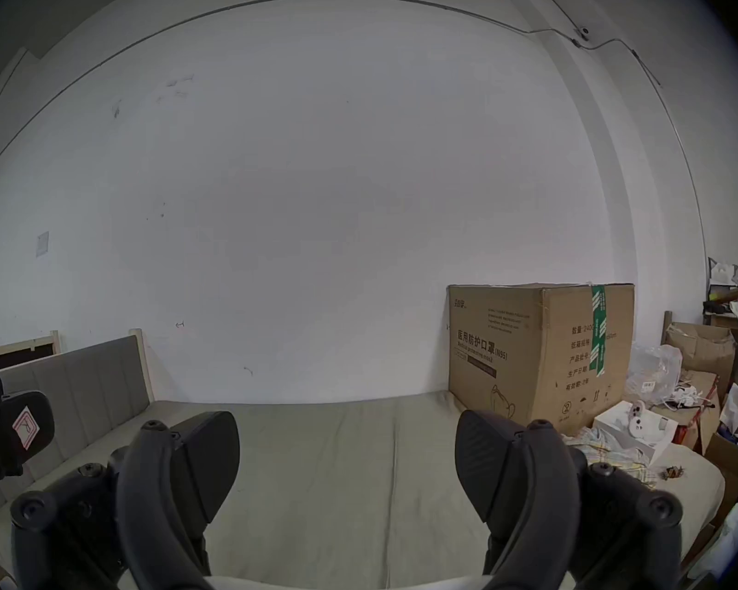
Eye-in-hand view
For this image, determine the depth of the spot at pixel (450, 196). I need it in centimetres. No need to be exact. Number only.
118

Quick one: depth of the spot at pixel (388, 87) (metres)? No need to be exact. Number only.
1.12

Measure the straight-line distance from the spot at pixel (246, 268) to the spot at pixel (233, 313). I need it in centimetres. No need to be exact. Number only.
21

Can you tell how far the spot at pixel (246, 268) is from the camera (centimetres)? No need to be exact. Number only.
108

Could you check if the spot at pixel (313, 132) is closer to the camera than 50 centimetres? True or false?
False.

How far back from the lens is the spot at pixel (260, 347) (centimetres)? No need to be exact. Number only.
110

